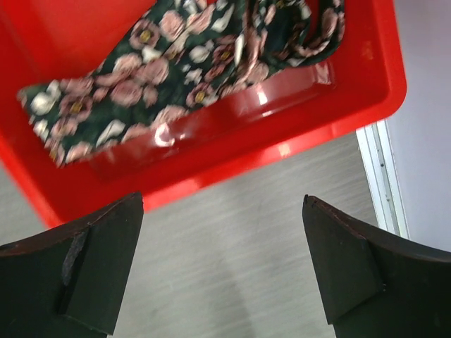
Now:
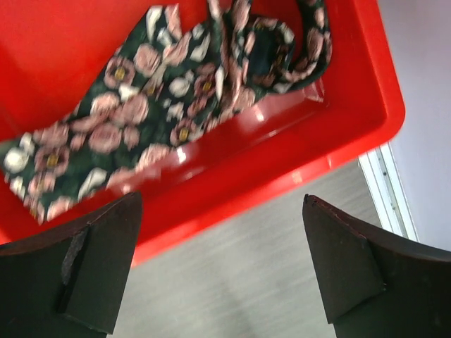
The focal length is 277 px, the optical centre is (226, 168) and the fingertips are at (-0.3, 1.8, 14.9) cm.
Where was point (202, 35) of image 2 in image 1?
[225, 7]
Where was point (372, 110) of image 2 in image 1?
[376, 87]
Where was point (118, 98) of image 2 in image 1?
[141, 59]
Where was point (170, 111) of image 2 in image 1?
[189, 76]
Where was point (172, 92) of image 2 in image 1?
[192, 58]
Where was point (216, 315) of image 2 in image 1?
[209, 285]
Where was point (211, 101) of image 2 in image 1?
[228, 67]
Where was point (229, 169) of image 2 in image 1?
[237, 136]
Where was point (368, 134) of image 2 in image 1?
[371, 107]
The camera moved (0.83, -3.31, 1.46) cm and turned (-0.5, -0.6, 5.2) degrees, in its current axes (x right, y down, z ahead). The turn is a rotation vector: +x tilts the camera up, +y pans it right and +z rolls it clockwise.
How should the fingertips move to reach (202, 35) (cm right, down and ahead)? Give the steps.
Same point in image 1: (225, 7)
Lens distortion: small
With the camera's turn undone = (225, 7) rotated by (0.5, 0.6, -5.2) degrees = (213, 4)
Shift in y = 4 - 35 = -31 px
Pixels from centre = 4 - 168 = -164 px
Depth = (focal length · move down - pixels from centre · move ahead) / shift = (277 · (-3.31) - (-164) · 1.46) / (-31) = (-916.87 - (-239.44)) / (-31) = -677.43 / (-31) = 21.9 cm
Right of the camera ≈ -1.9 cm
Down from the camera ≈ -10.7 cm
From the fingertips = (right, down, depth) - fingertips = (-1.9, -10.7, 21.9) - (-0.3, 1.8, 14.9) = (-1.6, -12.5, 7.0) cm
Would the fingertips close on that exact spot? no
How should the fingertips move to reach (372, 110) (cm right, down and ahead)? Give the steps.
Same point in image 1: (376, 87)
Lens distortion: small
With the camera's turn undone = (376, 87) rotated by (0.5, 0.6, -5.2) degrees = (372, 70)
Shift in y = 70 - 110 = -40 px
Pixels from centre = 70 - 168 = -98 px
Depth = (focal length · move down - pixels from centre · move ahead) / shift = (277 · (-3.31) - (-98) · 1.46) / (-40) = (-916.87 - (-143.08)) / (-40) = -773.79 / (-40) = 19.3 cm
Right of the camera = (x - centre x) · depth / focal length = (372 - 226) · 19.3 / 277 = 10.2 cm
Down from the camera = (y - centre y) · depth / focal length = (110 - 168) · 19.3 / 277 = -4.0 cm
From the fingertips = (right, down, depth) - fingertips = (10.2, -4.0, 19.3) - (-0.3, 1.8, 14.9) = (10.5, -5.8, 4.4) cm
Would the fingertips close on that exact spot? no
